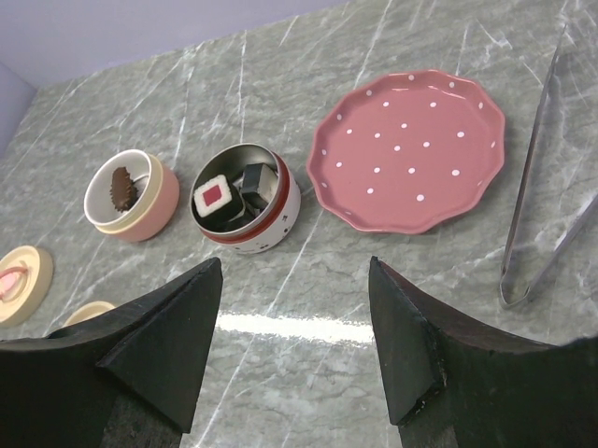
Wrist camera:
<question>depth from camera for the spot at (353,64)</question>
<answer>47.3 centimetres.</answer>
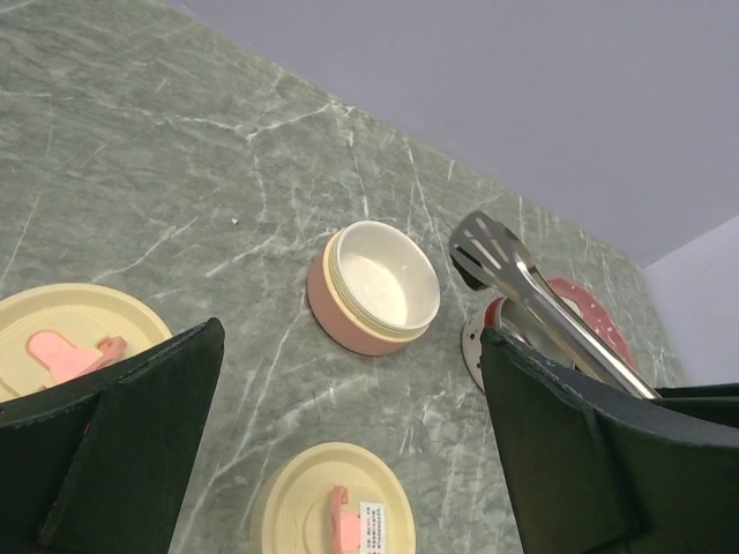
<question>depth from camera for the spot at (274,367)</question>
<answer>35.0 centimetres.</answer>
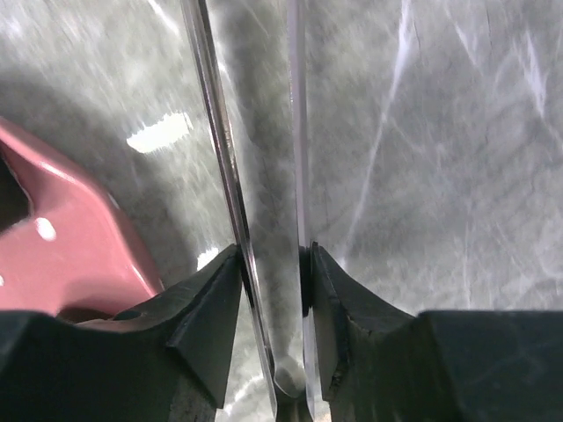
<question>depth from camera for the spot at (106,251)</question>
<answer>14.0 centimetres.</answer>
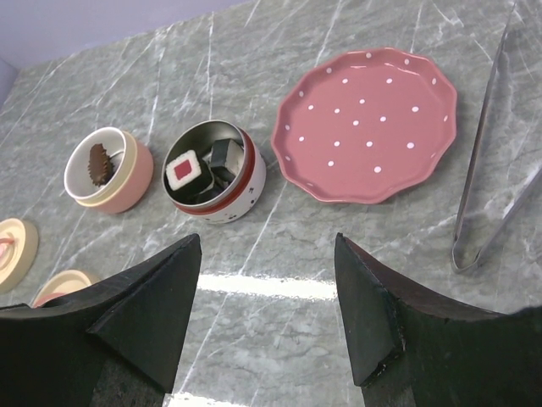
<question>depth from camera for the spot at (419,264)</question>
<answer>30.3 centimetres.</answer>
